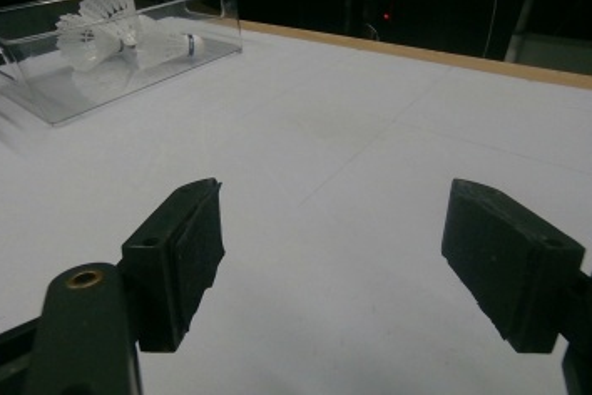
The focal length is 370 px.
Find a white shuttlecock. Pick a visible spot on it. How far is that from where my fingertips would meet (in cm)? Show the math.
Where the fingertips would meet: pixel (332, 215), depth: about 11.2 cm
White shuttlecock: pixel (86, 44), depth: about 31.9 cm
Forward = object depth - fingertip depth = 31.9 - 11.2 = 20.7 cm
Right of the fingertips: about -20.1 cm
Down from the fingertips: about -13.9 cm
Distance = sqrt(forward^2 + right^2 + down^2) = sqrt(20.7^2 + (-20.1)^2 + (-13.9)^2) = 32.0 cm
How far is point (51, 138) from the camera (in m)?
0.32
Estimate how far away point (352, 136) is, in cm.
29.6
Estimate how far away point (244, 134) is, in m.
0.31
